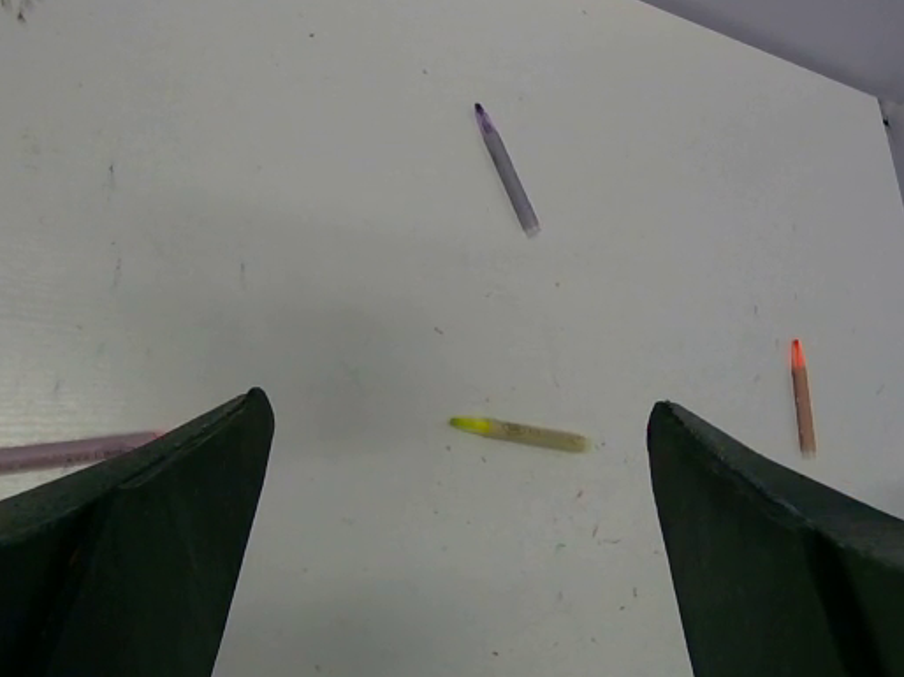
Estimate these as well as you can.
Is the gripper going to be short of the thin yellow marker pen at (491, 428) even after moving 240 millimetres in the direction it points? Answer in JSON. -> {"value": false}
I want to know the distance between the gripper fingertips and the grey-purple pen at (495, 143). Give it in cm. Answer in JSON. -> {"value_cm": 39.2}
